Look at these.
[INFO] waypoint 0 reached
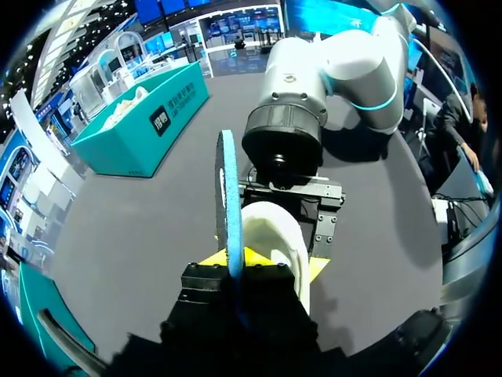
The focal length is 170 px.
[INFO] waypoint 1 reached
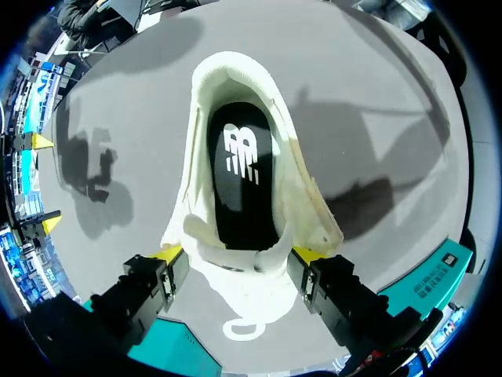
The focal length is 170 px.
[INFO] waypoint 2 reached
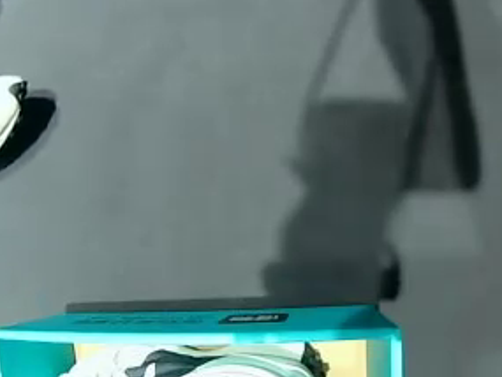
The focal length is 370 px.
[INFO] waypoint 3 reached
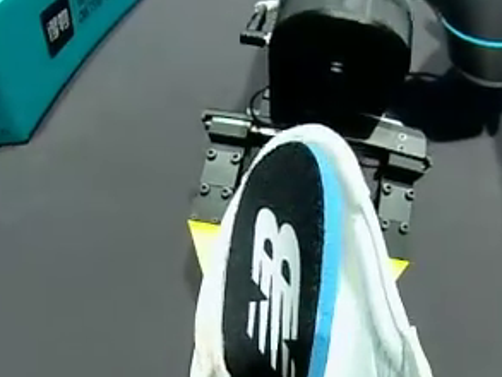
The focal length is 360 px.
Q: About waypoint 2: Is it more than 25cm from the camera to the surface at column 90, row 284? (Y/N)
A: Y
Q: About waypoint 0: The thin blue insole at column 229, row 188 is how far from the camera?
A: 8.9cm
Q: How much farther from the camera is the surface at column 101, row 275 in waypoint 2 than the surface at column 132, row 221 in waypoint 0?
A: 15.9cm
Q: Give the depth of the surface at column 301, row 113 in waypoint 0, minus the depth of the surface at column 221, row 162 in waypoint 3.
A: -9.1cm
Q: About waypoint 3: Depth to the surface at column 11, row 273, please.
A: 22.8cm
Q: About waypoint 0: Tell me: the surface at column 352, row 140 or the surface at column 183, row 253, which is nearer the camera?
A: the surface at column 183, row 253
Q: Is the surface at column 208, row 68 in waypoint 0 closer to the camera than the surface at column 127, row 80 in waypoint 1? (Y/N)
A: N
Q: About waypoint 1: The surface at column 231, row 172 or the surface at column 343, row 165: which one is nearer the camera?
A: the surface at column 231, row 172
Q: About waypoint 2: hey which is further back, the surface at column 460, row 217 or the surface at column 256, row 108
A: the surface at column 256, row 108
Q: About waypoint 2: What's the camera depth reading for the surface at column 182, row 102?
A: 43.3cm
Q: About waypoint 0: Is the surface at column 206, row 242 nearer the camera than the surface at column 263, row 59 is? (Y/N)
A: Y
